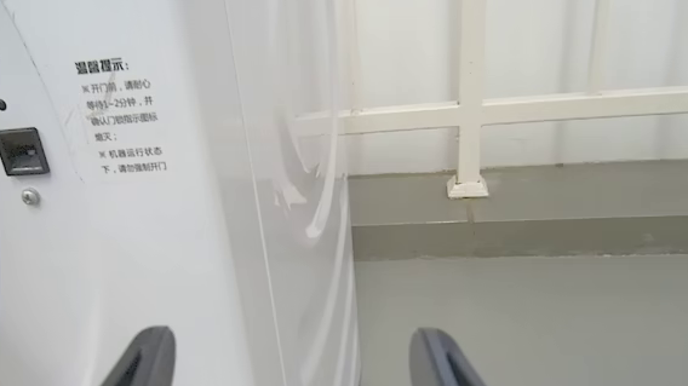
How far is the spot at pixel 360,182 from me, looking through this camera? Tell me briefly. Roughly 123.9cm.
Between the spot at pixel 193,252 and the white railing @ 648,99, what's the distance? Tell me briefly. Just about 104.9cm.
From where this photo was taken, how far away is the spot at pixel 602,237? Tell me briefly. 106.3cm from the camera.
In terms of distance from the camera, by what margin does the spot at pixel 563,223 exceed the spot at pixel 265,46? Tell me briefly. 72.7cm.
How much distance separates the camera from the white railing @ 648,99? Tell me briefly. That's 111.2cm.
